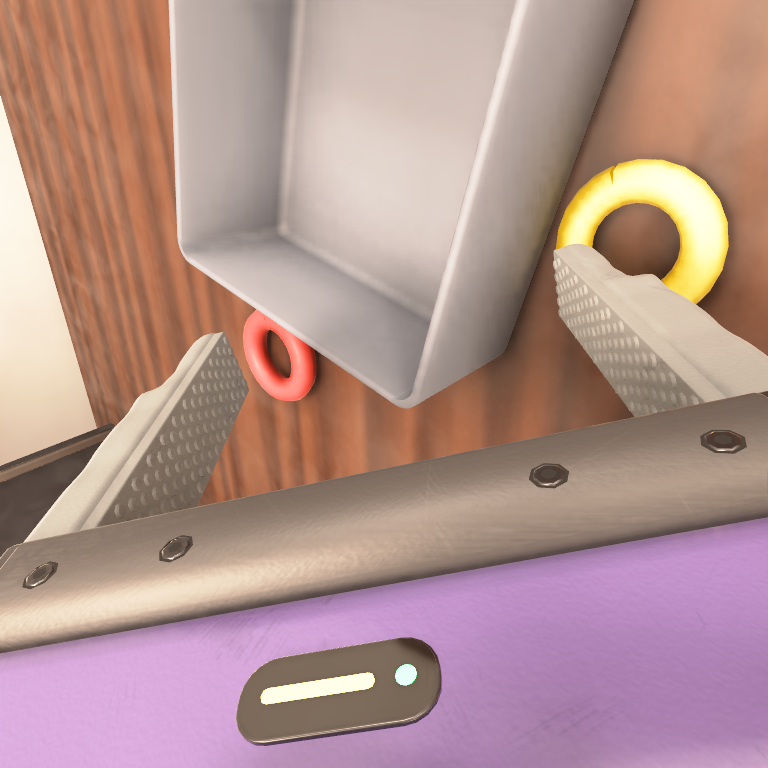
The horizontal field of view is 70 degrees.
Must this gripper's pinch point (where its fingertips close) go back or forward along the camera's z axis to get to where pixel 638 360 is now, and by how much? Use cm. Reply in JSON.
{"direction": "back", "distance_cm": 6.8}

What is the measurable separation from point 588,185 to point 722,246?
0.157ft

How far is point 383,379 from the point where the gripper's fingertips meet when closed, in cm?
3.8

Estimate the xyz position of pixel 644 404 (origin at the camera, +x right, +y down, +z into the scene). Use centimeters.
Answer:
(5.7, 0.4, 11.8)

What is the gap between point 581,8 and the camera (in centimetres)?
15.1

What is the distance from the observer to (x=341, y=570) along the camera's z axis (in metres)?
0.06

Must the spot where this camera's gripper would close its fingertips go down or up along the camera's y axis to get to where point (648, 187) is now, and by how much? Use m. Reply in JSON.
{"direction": "up", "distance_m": 0.044}

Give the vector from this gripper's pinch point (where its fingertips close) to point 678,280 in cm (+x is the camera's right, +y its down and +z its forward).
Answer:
(9.6, -1.4, -0.2)

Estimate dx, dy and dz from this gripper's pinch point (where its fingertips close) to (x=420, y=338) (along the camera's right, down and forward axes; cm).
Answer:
(1.4, -0.1, 6.5)

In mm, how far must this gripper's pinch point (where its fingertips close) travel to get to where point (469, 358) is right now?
48

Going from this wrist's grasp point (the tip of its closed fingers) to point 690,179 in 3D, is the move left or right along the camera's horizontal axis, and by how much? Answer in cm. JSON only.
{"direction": "right", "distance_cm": 9.5}

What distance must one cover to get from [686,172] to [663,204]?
11 mm

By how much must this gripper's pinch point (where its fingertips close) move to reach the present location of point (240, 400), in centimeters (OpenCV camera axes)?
(-5.1, 2.6, 0.2)

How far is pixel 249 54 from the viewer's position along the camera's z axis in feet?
0.82

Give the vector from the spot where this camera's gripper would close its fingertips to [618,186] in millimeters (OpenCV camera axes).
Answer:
(77, -46, -1)

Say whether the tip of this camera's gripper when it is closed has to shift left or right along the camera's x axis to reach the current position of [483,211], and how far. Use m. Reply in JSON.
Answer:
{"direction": "right", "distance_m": 0.028}

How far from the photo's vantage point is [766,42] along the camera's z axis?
0.16 m

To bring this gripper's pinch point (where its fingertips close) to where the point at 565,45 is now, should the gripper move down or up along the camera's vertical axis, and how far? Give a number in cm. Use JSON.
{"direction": "up", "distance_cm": 7.6}

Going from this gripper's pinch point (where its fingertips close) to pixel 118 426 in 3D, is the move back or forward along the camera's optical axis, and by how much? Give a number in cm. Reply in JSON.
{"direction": "back", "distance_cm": 4.6}
